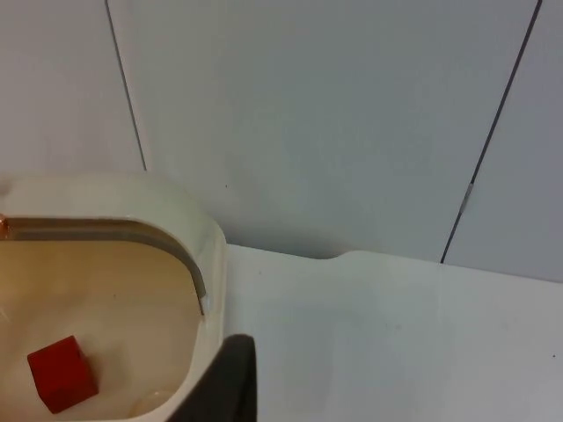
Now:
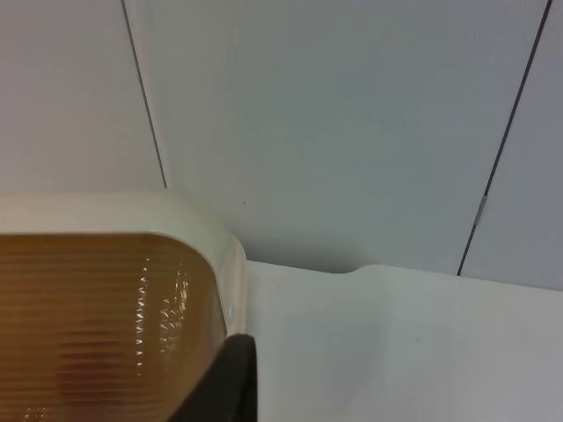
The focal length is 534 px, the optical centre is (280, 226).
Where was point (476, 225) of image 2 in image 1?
[461, 213]
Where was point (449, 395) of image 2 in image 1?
[429, 383]
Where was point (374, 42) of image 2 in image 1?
[363, 22]
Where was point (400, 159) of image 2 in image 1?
[387, 145]
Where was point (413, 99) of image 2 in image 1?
[402, 83]
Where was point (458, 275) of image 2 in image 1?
[442, 263]
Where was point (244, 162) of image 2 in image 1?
[227, 143]
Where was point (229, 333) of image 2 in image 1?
[207, 322]
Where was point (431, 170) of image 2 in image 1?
[418, 156]
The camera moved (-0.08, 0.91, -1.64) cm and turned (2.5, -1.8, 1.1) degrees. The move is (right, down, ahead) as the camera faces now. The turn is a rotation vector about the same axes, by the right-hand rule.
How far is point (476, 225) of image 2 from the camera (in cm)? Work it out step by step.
Same point in image 1: (461, 213)
Lens distortion: small
Without the rotation = (461, 213) rotated by (-2.5, 1.8, -1.1) degrees = (480, 233)
Shift in y = 233 - 225 = 8 px, too small to triangulate
Estimated depth ≈ 66.2 cm
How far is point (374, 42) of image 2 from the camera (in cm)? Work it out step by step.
Same point in image 1: (363, 22)
Lens distortion: small
Without the rotation = (363, 22) rotated by (-2.5, 1.8, -1.1) degrees = (375, 46)
Shift in y = 46 - 42 = 4 px, too small to triangulate
Estimated depth ≈ 51.6 cm
